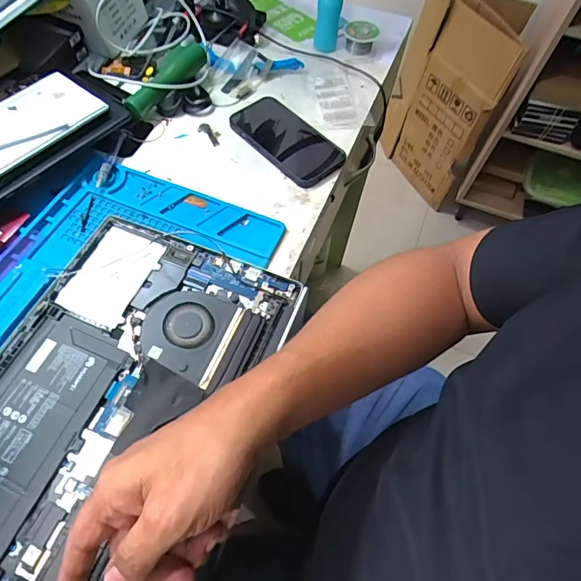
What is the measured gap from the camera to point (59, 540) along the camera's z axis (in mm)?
314

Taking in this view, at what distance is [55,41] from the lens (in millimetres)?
607

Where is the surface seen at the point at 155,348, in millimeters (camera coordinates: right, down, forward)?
(-121, 52, 385)

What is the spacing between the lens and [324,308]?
0.354 meters

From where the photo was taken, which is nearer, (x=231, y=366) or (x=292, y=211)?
(x=231, y=366)

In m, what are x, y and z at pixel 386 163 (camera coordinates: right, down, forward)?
(0.343, -0.455, 1.548)

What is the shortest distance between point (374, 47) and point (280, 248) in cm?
37.2

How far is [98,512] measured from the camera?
0.858 ft

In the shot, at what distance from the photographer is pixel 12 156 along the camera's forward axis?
0.438 m

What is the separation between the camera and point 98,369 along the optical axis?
374 millimetres

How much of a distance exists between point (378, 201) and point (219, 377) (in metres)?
1.212

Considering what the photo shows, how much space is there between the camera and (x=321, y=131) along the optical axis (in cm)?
54.9

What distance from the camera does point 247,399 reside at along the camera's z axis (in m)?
0.279

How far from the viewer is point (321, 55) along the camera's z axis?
0.633m

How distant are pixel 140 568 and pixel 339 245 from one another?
1.087 metres

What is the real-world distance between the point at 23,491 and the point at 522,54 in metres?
1.199

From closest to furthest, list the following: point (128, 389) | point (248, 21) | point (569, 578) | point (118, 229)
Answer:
point (569, 578) < point (128, 389) < point (118, 229) < point (248, 21)

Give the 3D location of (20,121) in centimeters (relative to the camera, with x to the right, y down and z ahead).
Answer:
(-30.8, -19.3, 47.0)

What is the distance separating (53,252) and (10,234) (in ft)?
0.197

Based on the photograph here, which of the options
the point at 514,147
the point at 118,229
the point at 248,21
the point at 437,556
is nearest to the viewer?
the point at 437,556

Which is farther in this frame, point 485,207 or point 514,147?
point 485,207

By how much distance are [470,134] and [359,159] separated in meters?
0.631

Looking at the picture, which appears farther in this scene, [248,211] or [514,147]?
[514,147]
